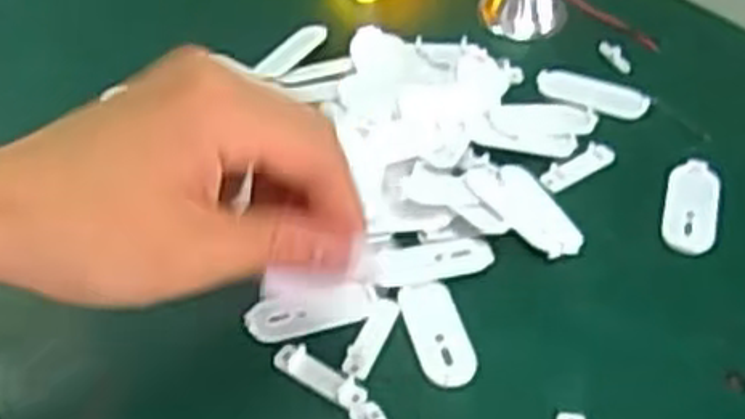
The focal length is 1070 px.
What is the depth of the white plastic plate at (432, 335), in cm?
39.6
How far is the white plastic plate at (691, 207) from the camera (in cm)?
43.9
